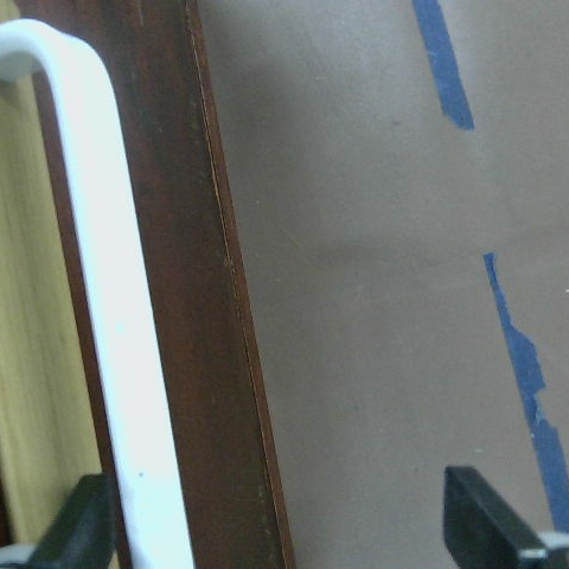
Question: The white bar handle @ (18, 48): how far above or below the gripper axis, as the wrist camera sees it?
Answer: Up 11.4 cm.

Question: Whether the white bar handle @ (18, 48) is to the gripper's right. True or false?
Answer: False.

